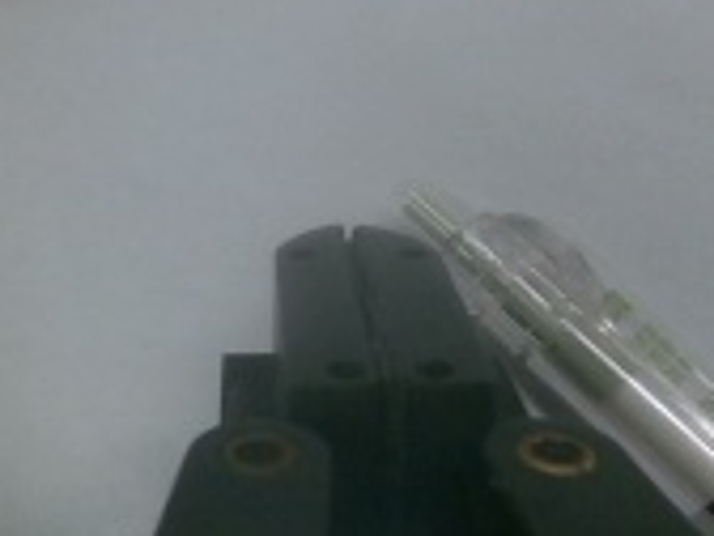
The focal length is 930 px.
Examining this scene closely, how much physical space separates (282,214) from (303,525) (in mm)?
74

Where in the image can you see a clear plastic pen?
[597,363]

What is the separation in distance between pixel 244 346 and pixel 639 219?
2.28 inches

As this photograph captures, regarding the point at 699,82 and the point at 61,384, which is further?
the point at 699,82

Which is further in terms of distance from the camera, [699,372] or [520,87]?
[520,87]

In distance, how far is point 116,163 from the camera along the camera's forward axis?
137mm

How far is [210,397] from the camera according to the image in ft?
0.397

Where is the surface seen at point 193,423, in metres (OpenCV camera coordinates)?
(-0.022, 0.020, 0.119)

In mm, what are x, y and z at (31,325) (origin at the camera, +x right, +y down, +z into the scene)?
(-45, 8, 125)

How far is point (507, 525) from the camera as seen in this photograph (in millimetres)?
67

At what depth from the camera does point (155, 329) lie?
12.5 cm

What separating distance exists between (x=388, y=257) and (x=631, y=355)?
0.036m

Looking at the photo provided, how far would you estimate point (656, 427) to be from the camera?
0.111 meters

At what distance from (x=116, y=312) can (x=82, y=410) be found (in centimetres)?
1.4

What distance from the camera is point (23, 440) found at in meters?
0.118

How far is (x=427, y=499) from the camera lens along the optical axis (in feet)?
0.258

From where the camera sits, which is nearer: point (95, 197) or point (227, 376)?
point (227, 376)

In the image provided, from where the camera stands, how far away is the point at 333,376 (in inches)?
3.11
